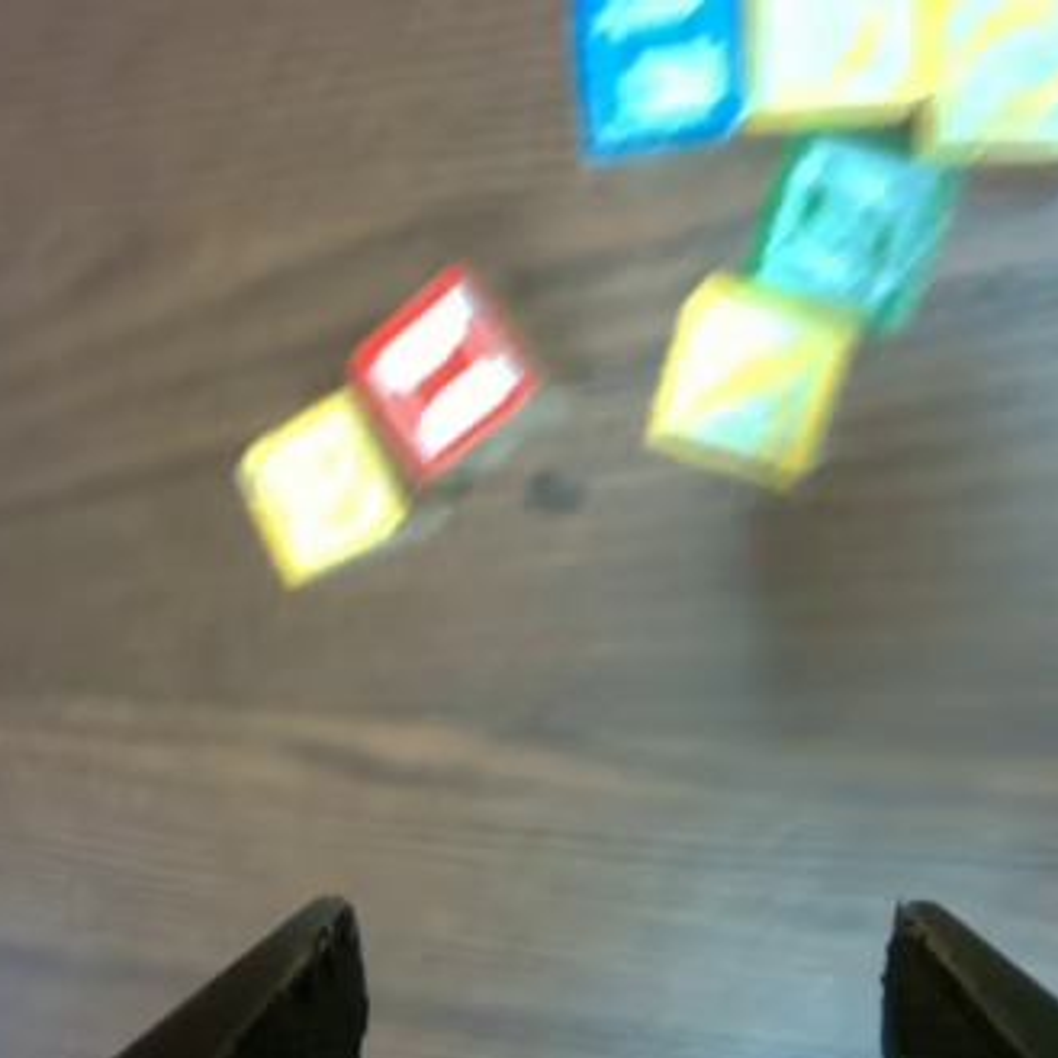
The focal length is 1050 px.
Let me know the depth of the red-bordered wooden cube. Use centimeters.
The range from the camera to the red-bordered wooden cube is 20.5 cm.
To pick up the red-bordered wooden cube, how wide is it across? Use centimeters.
To grasp the red-bordered wooden cube, the gripper must open about 3.3 cm.
